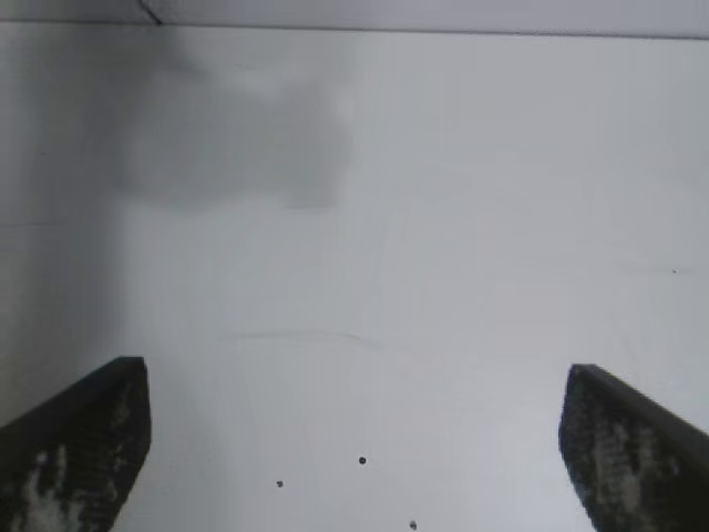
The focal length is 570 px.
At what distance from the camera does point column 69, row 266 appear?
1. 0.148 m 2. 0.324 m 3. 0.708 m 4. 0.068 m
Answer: 2
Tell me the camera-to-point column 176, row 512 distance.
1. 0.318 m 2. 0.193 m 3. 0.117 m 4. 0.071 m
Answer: 1
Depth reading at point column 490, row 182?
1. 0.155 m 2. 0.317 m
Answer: 2
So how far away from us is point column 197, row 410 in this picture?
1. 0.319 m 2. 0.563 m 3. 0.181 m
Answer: 1
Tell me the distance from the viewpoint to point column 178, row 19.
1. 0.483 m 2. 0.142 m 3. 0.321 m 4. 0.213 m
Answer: 3
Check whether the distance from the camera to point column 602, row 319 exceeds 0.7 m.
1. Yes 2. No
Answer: 2
